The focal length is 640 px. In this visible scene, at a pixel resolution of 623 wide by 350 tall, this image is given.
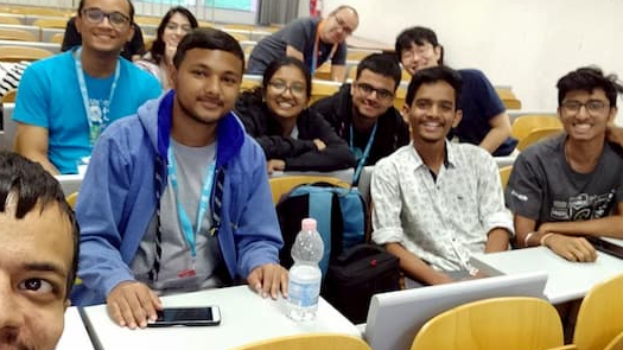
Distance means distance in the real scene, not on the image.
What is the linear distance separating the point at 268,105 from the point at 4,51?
264 centimetres

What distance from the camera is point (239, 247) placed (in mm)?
1938

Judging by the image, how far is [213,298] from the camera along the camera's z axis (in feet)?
5.33

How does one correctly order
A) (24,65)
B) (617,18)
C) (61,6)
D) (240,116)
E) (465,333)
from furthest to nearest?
(61,6) > (617,18) > (24,65) > (240,116) > (465,333)

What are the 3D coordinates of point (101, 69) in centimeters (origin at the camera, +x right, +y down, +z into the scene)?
(-86, -43, 269)

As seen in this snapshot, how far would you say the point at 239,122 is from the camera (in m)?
1.90

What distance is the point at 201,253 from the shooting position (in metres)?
1.93

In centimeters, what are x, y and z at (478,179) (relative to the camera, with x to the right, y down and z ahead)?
(65, 2, 245)

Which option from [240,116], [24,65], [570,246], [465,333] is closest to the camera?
[465,333]

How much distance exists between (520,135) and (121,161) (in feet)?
10.3

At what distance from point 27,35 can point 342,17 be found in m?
2.85

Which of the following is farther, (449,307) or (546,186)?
(546,186)

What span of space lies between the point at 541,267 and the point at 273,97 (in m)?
1.38

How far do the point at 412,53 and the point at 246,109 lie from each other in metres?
1.71

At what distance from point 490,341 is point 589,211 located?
125 cm

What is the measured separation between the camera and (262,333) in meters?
1.47

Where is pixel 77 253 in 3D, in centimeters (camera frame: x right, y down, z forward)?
(-33, 11, 91)

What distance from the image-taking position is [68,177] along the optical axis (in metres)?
2.16

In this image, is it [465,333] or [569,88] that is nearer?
[465,333]

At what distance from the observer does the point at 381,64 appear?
2.99 meters

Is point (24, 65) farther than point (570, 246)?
Yes

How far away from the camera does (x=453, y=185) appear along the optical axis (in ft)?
7.84

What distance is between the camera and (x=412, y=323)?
4.89ft
